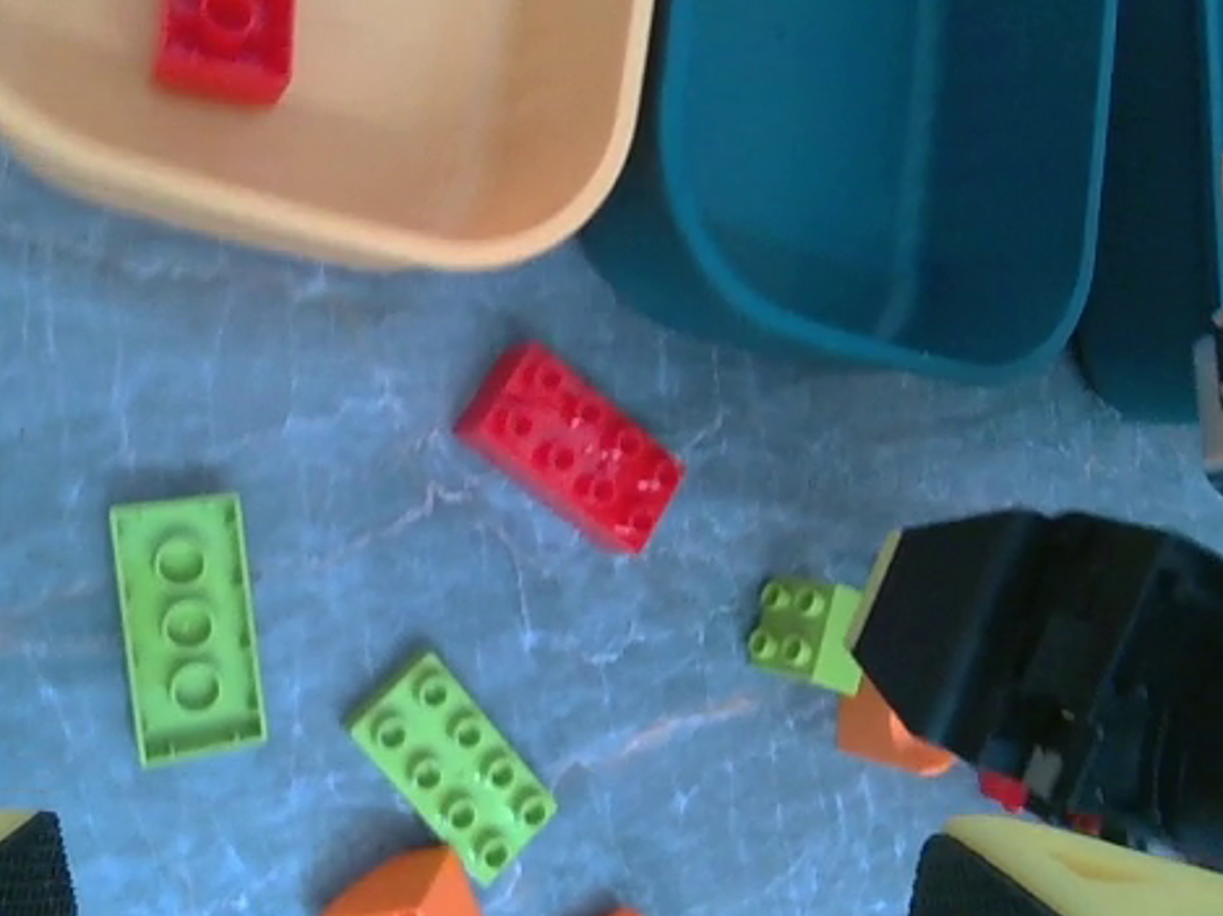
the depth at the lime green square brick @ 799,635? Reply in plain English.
It's 12.6 inches away.
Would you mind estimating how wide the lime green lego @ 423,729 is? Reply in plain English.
I'd put it at 1.2 inches.
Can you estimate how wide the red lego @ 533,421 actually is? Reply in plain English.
Around 1.3 inches, I'd say.
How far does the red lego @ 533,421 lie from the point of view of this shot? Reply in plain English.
Somewhere near 11.3 inches.
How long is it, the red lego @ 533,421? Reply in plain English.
I'd say 2.6 inches.
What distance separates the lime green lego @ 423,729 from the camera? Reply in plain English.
11.2 inches from the camera.
